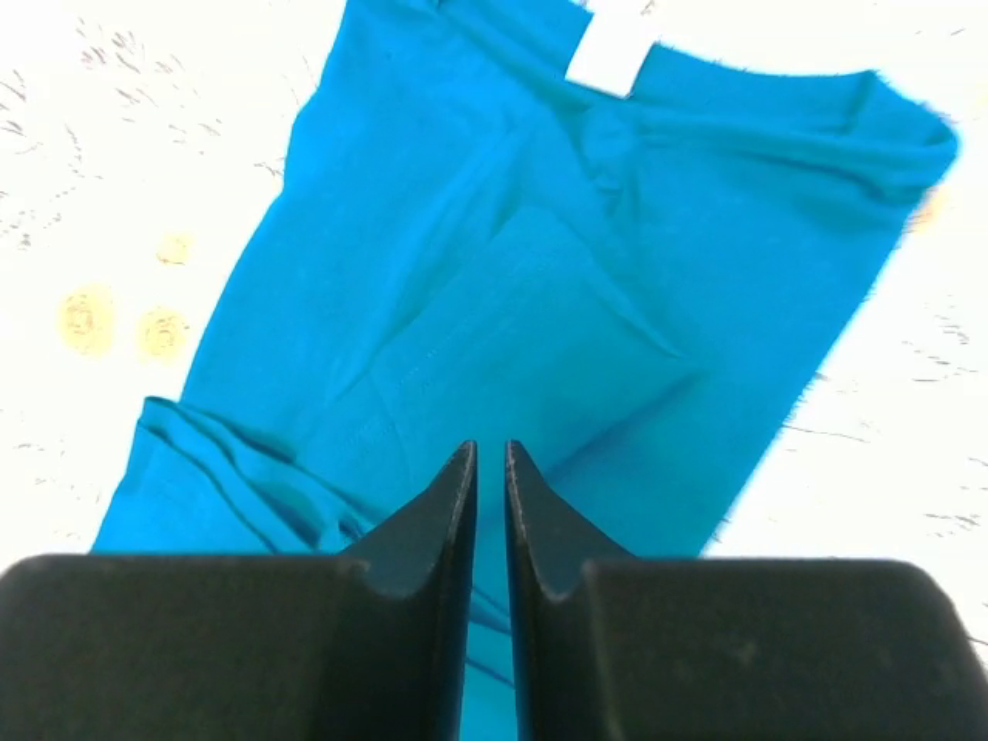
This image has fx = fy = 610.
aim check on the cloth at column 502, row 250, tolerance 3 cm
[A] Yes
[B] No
A
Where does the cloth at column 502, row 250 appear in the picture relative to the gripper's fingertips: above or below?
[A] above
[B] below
A
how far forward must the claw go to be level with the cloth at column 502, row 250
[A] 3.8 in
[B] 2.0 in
A
